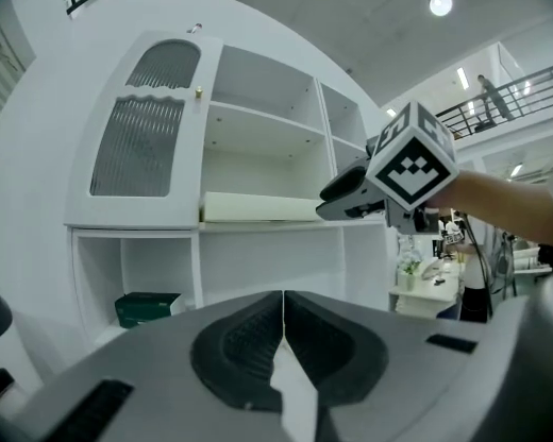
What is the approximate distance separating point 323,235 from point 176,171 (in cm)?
67.4

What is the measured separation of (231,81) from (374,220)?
85.2 cm

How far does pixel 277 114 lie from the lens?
2.306ft

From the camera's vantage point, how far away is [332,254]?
2.567 feet

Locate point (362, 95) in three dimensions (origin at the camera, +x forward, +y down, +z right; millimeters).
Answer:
(1196, -1236, 848)

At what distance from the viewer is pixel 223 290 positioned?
0.553 meters

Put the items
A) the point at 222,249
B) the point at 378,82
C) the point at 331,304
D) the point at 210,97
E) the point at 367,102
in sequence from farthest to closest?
the point at 378,82, the point at 367,102, the point at 222,249, the point at 210,97, the point at 331,304

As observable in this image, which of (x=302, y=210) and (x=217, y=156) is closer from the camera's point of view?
(x=302, y=210)

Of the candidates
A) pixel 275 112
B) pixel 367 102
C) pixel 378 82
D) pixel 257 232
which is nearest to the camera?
pixel 257 232

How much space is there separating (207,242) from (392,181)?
55.8 cm

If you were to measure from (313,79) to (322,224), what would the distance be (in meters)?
0.627

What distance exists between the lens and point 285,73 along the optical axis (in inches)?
20.17

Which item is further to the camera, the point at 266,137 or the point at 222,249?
the point at 222,249

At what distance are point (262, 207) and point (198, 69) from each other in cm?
43.8

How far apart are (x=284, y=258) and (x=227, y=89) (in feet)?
2.620

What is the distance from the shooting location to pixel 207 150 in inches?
21.93

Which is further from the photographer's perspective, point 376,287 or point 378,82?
point 378,82

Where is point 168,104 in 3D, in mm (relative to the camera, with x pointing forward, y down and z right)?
(286, -274, -261)

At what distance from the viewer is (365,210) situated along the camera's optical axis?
7.19 inches

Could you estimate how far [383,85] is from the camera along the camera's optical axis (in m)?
3.227

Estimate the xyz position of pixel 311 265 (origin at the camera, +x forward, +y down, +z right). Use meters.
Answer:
(0.721, 0.205, 0.158)

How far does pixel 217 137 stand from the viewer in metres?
0.492

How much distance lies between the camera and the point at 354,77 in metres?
3.314
